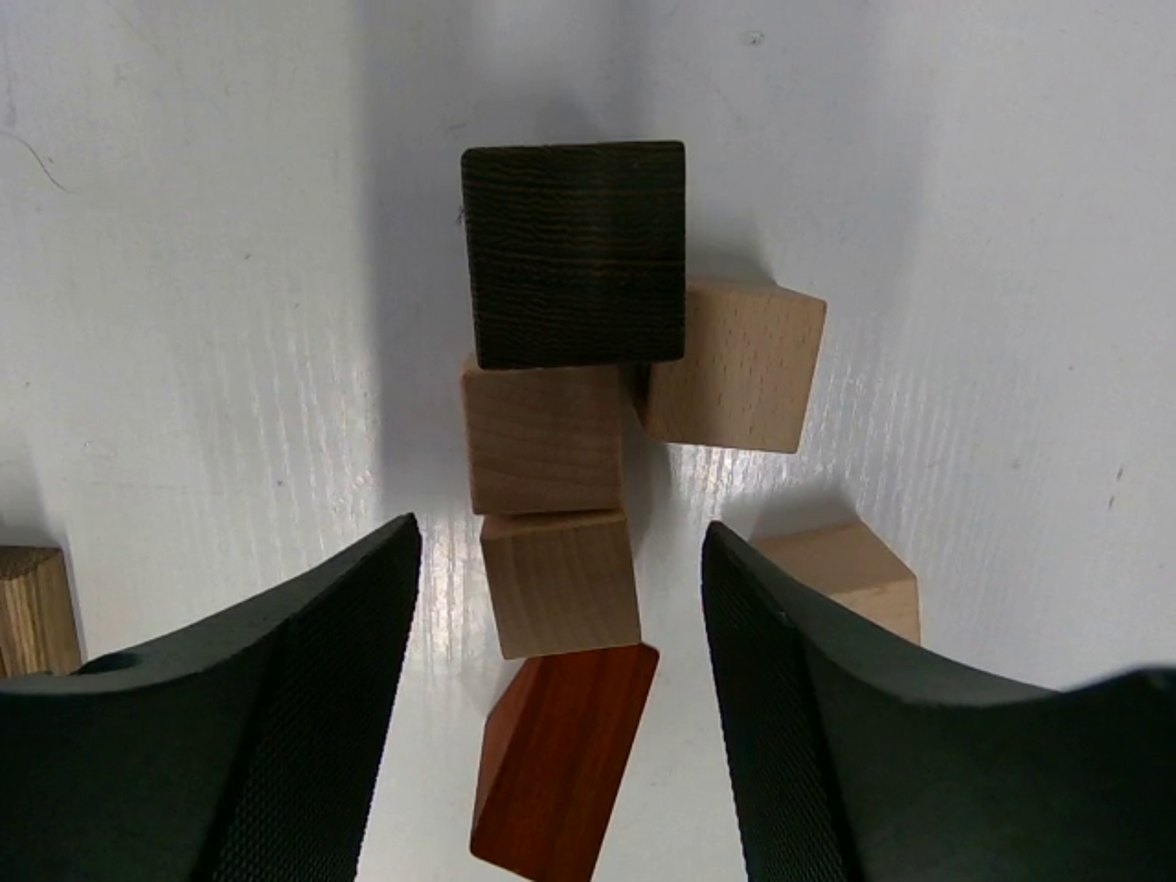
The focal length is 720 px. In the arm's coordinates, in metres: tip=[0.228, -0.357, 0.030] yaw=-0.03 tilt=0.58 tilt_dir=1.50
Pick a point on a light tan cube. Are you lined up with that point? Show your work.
Light tan cube: at (737, 390)
Where the gripper would land: (556, 530)
Offset right in the picture ≈ 0.034 m
Offset up in the picture ≈ 0.031 m
Picture right, in the arm's axes = (cos(yaw), sin(yaw)) = (cos(-0.03), sin(-0.03)) = (1.000, -0.030)
Picture up, in the arm's axes = (-sin(yaw), cos(yaw)) = (0.030, 1.000)
Move = offset right × picture right + offset up × picture up = 0.034 × (1.000, -0.030) + 0.031 × (0.030, 1.000) = (0.035, 0.030) m
Goal = tip + move = (0.228, -0.357) + (0.035, 0.030) = (0.263, -0.327) m
Distance to move = √(0.035² + 0.030²) = 0.046 m
Lined up (within 0.02 m)? 0.046 ≥ 0.02, so no
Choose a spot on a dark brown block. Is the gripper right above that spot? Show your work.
Dark brown block: at (561, 730)
Where the gripper would land: (556, 530)
Offset right in the picture ≈ 0.001 m
Offset up in the picture ≈ -0.054 m
Picture right, in the arm's axes = (cos(yaw), sin(yaw)) = (cos(-0.03), sin(-0.03)) = (1.000, -0.030)
Picture up, in the arm's axes = (-sin(yaw), cos(yaw)) = (0.030, 1.000)
Move = offset right × picture right + offset up × picture up = 0.001 × (1.000, -0.030) + (-0.054) × (0.030, 1.000) = (-0.001, -0.054) m
Goal = tip + move = (0.228, -0.357) + (-0.001, -0.054) = (0.227, -0.411) m
Distance to move = √((-0.001)² + (-0.054)²) = 0.054 m
Lined up (within 0.02 m)? 0.054 ≥ 0.02, so no
